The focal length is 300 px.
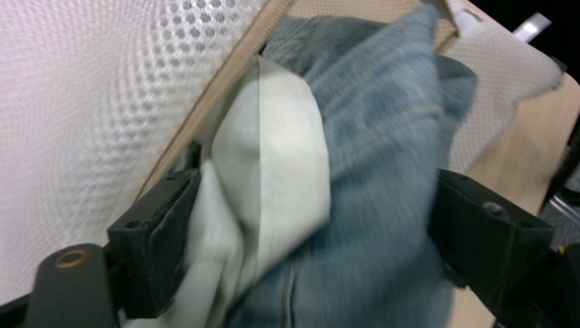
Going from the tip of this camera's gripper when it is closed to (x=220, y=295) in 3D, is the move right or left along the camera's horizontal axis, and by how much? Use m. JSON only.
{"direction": "left", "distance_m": 0.027}

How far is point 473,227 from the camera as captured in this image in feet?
0.233

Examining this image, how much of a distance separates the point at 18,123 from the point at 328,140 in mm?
188

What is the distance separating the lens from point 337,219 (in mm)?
75

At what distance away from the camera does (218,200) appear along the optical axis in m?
0.084

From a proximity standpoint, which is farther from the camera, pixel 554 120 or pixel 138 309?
pixel 554 120

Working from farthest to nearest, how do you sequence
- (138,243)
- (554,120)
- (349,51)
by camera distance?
(554,120), (349,51), (138,243)

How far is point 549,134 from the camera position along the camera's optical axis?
28.0cm

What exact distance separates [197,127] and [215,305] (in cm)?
5.0

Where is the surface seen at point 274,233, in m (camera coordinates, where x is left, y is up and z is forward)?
(0.004, -0.017, 0.072)

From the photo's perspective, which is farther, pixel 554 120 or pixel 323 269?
pixel 554 120

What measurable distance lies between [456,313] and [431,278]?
0.171 metres

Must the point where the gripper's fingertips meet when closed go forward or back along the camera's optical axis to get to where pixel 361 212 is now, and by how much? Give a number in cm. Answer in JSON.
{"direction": "back", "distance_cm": 4.1}

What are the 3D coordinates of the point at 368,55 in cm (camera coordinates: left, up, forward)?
(-2.2, 3.1, 8.4)

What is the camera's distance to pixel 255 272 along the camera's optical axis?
0.074m

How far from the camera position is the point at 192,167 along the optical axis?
96mm

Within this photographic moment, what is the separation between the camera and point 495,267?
0.066 metres

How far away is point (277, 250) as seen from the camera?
0.238 feet

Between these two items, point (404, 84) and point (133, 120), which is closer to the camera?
point (404, 84)

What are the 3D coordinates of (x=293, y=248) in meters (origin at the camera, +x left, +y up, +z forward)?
(-0.001, -0.021, 0.074)

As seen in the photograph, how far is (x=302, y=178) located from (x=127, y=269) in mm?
44

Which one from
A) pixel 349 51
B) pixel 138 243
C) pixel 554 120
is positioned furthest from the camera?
pixel 554 120

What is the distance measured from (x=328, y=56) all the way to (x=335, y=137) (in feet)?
0.102

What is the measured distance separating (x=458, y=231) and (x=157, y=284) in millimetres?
74

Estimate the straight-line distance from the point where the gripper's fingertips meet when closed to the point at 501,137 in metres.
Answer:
0.240

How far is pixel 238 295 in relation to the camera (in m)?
0.077

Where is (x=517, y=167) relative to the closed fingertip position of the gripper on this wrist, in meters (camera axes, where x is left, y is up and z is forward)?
(-0.191, 0.005, 0.146)
